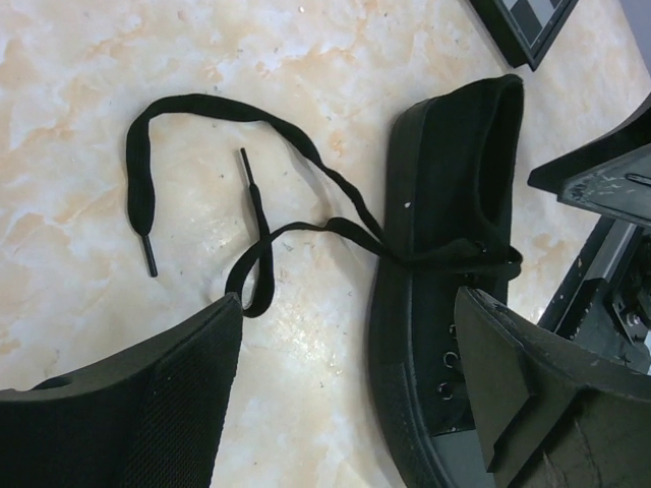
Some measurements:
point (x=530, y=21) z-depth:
36.6 cm
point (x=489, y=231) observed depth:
26.0 cm
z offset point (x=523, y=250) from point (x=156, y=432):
26.9 cm
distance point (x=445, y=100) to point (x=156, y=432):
24.7 cm
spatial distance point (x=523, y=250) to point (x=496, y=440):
27.4 cm
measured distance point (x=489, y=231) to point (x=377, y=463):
15.0 cm
